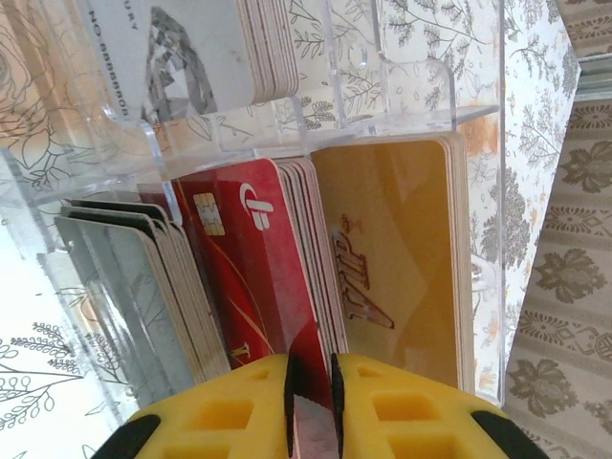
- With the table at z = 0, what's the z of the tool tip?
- about 0.076m
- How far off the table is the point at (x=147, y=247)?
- about 0.042m
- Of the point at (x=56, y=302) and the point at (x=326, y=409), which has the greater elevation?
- the point at (x=326, y=409)
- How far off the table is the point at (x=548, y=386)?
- about 0.030m
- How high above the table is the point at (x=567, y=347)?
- about 0.039m
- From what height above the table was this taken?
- about 0.139m
